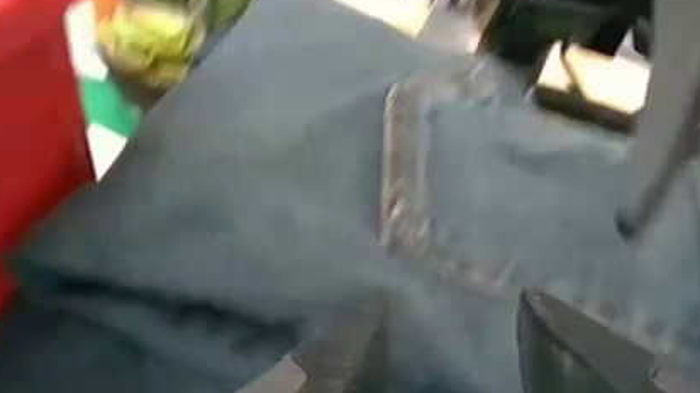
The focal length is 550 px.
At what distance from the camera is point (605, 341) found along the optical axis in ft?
0.25

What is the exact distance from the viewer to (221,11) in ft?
1.28

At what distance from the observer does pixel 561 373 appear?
0.08 metres

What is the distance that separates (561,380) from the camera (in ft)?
0.26

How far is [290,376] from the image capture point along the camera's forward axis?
0.07m

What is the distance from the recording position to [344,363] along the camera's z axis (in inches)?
2.82
